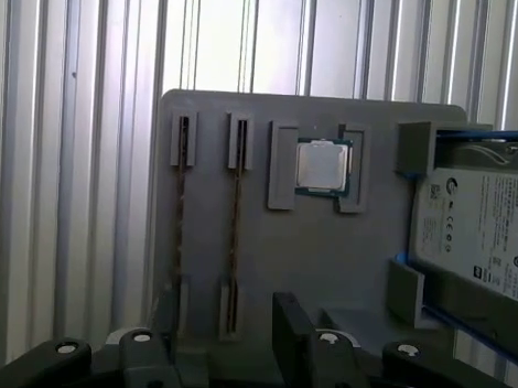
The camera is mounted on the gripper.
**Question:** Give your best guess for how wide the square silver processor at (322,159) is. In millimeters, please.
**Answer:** 32 mm

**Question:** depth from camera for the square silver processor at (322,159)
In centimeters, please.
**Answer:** 28.1 cm

